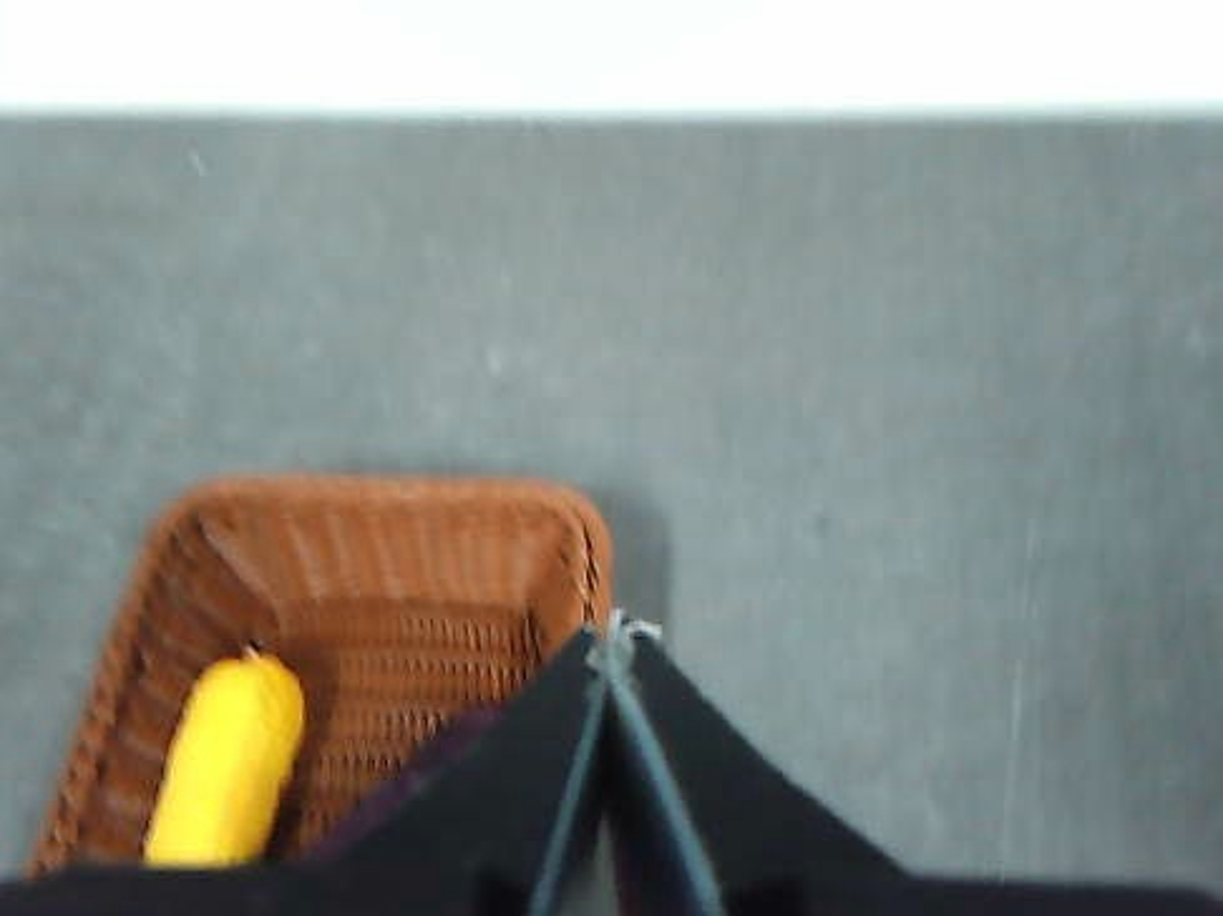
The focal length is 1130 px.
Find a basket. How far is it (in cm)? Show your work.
Location: (413, 600)
Opposite edges: (304, 476), (329, 827)
Size in the image = √((329 - 304)² + (827 - 476)²) = 352 px
Real size ≈ 14.3 cm
Distance = focal length · real size / size in the image = 1130 · 14.3 / 352 = 45.9 cm
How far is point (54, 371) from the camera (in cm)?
61.3
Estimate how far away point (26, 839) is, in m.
0.47
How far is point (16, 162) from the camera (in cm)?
71.0
